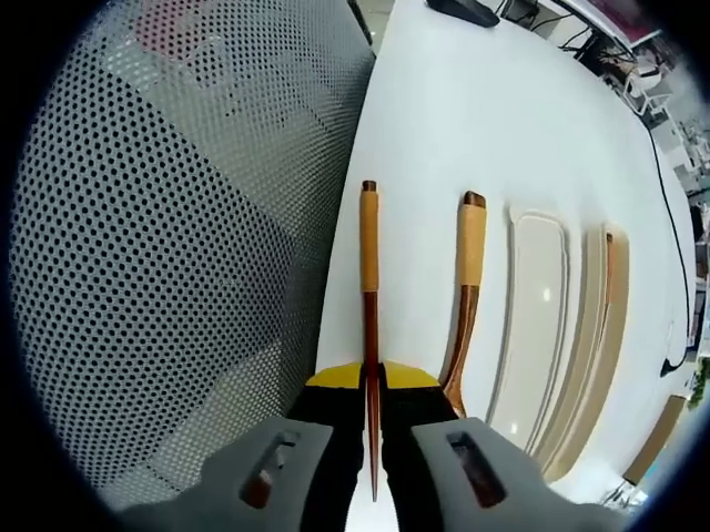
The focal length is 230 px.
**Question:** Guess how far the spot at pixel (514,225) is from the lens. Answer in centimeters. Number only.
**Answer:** 12.9

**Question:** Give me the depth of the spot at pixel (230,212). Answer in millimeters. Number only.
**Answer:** 88

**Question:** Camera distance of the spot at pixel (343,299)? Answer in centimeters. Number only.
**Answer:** 12.6

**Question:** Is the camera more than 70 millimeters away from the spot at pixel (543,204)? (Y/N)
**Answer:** Y

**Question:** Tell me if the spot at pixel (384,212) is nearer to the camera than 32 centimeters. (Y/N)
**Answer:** Y

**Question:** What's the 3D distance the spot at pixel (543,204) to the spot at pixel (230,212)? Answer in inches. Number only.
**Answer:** 7.5

